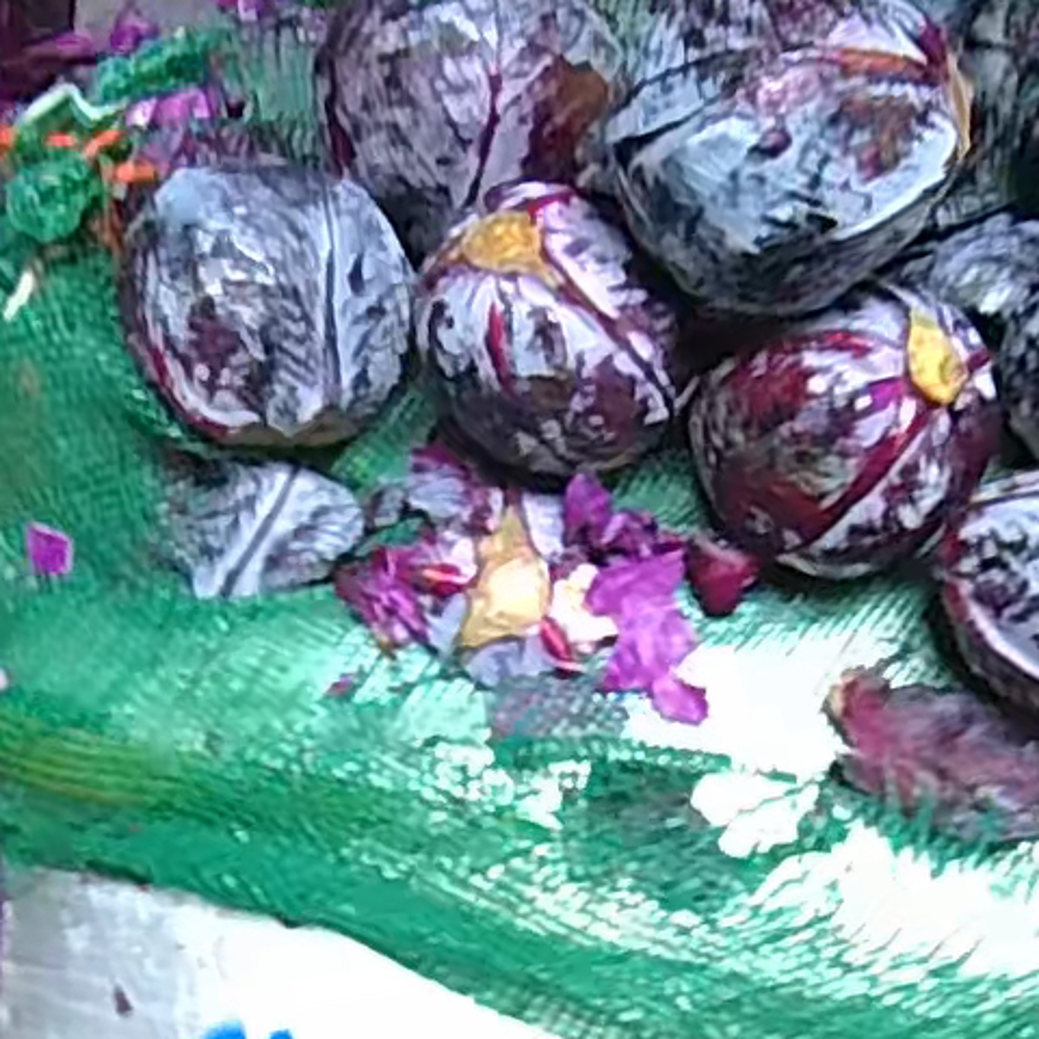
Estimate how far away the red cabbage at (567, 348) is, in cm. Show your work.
Edge pixels: (550, 183), (550, 478)
True span ≈ 11.9 cm
Span in pixels = 478 - 183 = 295 px
Focal length ≈ 1270 px
Distance from the camera = focal length * true span / span in pixels = 1270 * 11.9 / 295 = 51.2 cm
